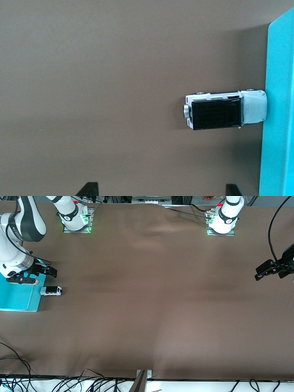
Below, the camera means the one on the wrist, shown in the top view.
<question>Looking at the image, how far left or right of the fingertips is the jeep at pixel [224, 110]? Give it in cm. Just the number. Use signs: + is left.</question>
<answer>-7.8</answer>
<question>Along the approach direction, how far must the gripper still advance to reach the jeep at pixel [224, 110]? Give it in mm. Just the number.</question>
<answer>150</answer>
